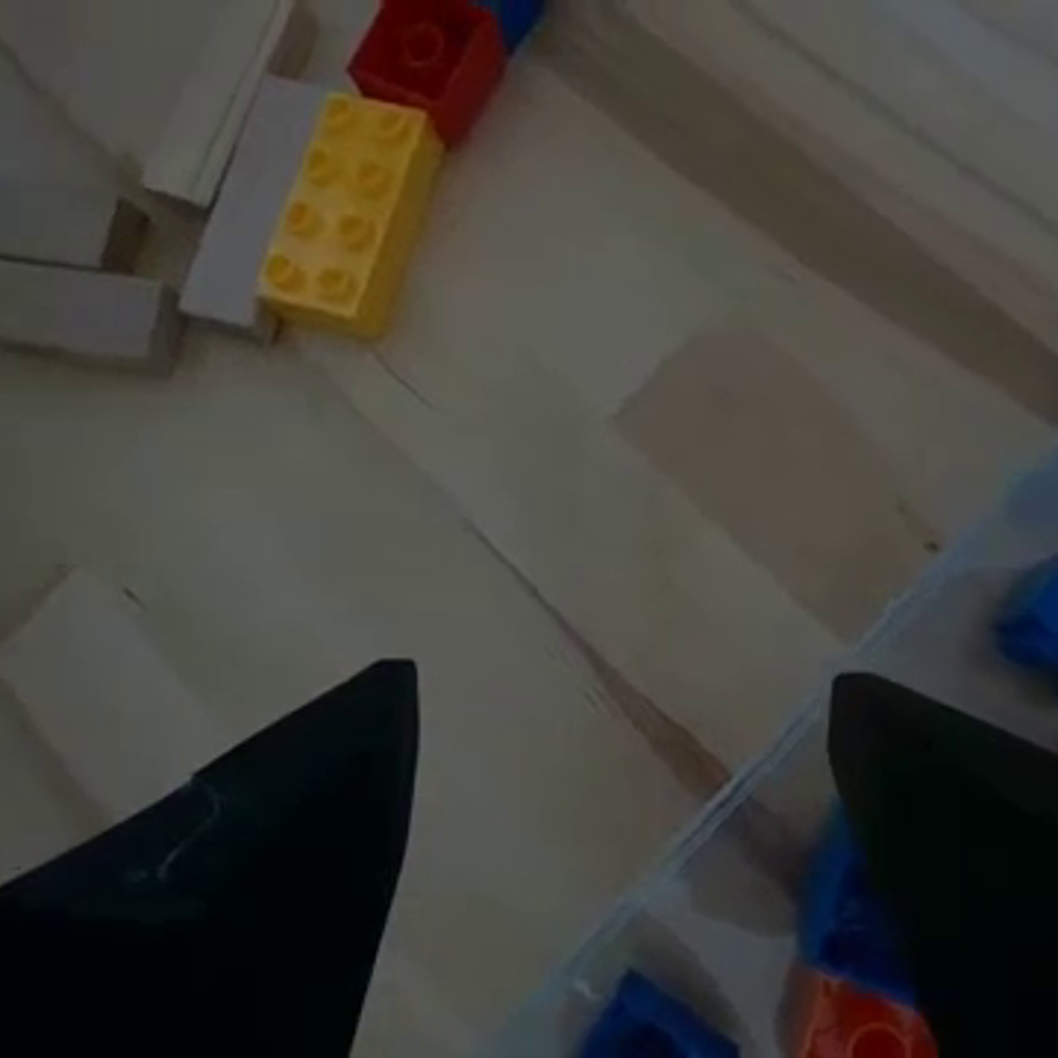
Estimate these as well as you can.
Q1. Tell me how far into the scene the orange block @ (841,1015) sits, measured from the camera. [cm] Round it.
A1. 21 cm.

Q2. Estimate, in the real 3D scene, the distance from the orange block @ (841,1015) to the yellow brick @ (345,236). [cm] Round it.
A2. 23 cm.

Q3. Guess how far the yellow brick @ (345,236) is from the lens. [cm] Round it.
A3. 26 cm.

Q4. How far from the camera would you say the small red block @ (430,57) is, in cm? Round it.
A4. 27 cm.

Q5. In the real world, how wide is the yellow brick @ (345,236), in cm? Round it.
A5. 4 cm.

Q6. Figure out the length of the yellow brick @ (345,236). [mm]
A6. 66 mm.

